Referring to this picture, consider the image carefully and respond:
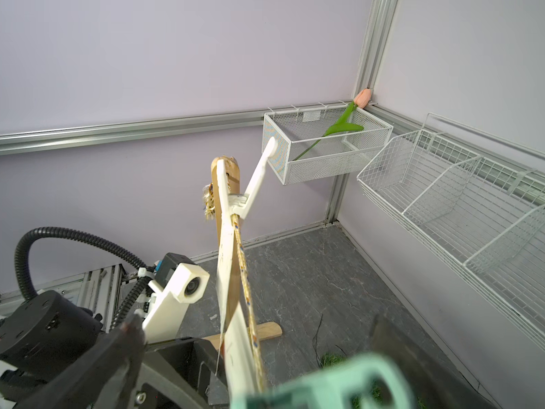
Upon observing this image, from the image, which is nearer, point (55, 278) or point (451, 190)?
point (451, 190)

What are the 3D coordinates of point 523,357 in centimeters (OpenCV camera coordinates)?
(43.8, 25.1, 44.6)

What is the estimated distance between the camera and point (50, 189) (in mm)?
462

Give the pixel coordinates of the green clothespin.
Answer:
[333,386]

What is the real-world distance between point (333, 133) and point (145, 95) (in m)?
0.45

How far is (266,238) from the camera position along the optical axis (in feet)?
2.56

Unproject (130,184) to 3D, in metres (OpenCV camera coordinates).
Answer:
(-0.342, -0.046, 0.522)

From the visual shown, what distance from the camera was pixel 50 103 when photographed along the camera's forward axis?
0.39 meters

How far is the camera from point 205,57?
0.45 meters

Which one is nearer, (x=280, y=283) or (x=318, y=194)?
(x=280, y=283)

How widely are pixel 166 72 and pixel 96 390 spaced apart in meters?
0.51

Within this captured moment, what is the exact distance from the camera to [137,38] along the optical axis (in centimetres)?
39.5

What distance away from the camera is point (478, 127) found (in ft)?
1.46

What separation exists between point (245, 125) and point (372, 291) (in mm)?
530

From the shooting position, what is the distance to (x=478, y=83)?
0.43m

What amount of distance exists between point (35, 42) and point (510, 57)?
0.77 m

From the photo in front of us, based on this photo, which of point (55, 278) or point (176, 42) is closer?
point (176, 42)

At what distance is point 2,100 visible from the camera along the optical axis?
14.27 inches
